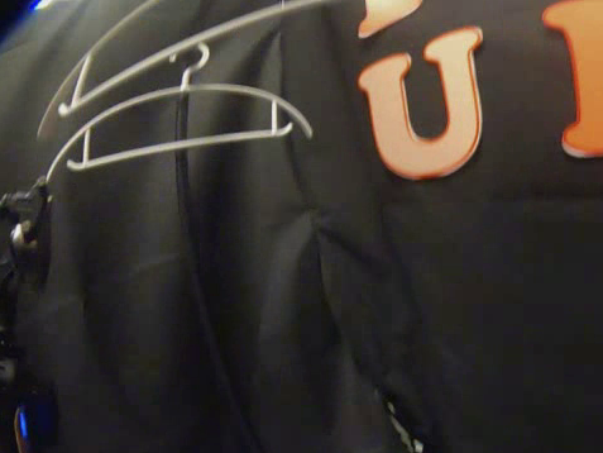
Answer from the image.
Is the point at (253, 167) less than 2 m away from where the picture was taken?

Yes

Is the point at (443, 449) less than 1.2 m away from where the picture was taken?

Yes

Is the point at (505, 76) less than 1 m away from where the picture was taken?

Yes

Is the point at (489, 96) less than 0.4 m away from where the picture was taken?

No

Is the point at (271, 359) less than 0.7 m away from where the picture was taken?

No

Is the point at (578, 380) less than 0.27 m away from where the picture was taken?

No

